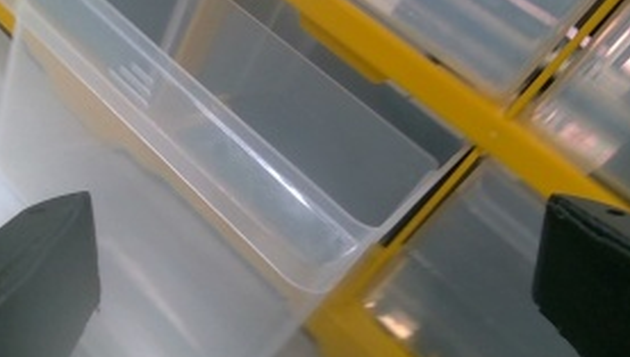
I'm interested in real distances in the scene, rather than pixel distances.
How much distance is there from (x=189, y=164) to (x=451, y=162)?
0.099 metres

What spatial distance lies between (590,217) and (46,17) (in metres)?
0.120

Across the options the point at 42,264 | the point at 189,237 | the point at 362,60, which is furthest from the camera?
the point at 362,60

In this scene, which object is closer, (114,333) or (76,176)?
(76,176)

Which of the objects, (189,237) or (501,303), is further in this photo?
(501,303)

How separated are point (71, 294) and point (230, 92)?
0.462 feet

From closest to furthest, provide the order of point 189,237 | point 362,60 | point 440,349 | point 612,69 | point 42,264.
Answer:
point 42,264, point 189,237, point 612,69, point 362,60, point 440,349

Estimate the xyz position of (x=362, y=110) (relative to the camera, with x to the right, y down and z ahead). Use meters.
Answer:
(0.016, -0.024, 0.174)

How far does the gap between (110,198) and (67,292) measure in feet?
0.200

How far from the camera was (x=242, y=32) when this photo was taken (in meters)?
0.195

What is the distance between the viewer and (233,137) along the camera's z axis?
0.099 m

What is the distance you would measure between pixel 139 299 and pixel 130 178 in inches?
1.73

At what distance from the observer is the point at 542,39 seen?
156 millimetres

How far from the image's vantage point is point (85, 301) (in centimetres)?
8.4

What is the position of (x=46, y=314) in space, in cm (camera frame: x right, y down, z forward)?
(-4.0, 2.1, 7.1)

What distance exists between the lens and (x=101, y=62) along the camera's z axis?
4.20 inches

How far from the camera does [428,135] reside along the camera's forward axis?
180 millimetres

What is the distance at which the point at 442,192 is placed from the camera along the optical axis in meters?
0.175

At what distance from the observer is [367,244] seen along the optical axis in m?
0.095

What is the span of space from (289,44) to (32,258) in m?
0.142

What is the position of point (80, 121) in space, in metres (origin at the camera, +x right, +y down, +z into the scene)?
(-0.064, -0.015, 0.129)

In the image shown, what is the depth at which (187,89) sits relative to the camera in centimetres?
10.2

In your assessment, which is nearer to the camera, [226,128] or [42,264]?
[42,264]
